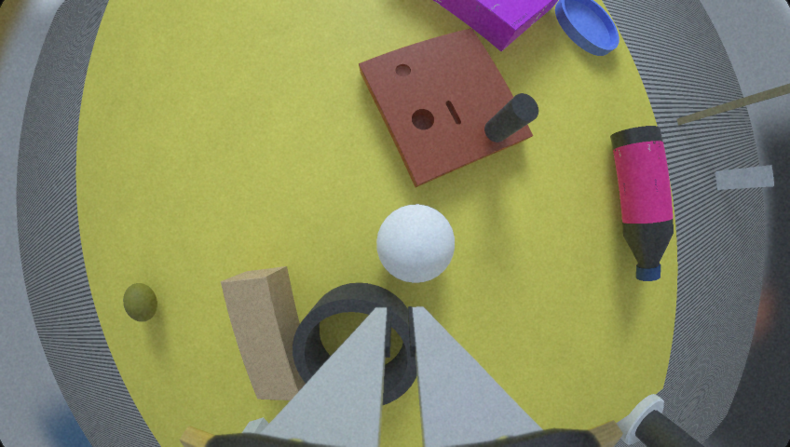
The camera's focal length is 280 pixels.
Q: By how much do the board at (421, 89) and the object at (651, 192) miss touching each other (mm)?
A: 100 millimeters
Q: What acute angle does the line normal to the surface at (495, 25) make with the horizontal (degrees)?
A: 0°
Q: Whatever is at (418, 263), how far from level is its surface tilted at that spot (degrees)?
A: 21°
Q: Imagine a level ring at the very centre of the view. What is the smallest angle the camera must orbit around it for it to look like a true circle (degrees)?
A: 2°
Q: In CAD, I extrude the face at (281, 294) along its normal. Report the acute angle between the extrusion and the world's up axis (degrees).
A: 90°
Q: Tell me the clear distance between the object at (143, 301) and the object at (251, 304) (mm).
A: 125 millimeters
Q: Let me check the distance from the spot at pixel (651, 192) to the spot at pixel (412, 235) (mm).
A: 229 millimeters
